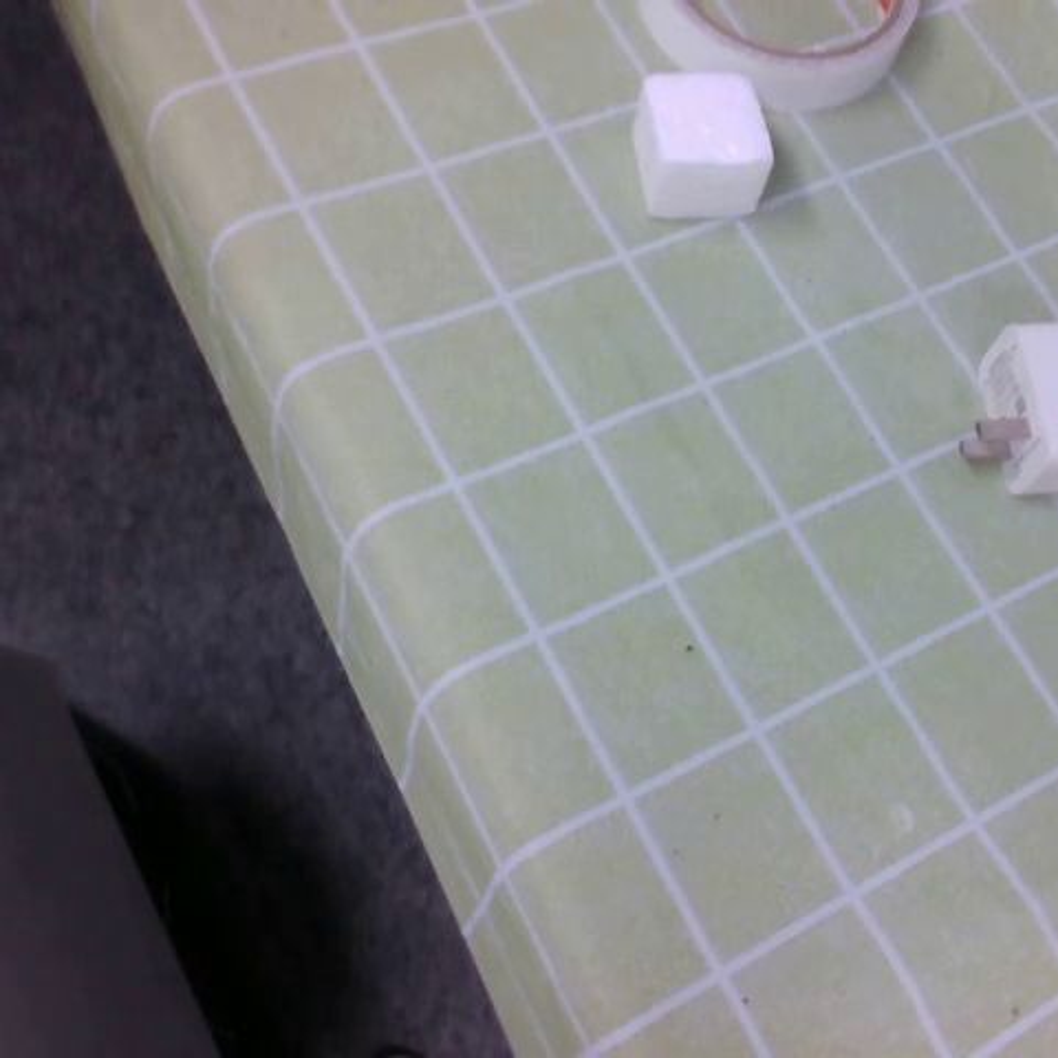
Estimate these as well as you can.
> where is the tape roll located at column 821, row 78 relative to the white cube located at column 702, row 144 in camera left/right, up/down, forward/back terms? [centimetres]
3.7 cm right, 3.2 cm up and 3.8 cm forward.
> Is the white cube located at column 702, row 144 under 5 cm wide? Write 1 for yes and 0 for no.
1
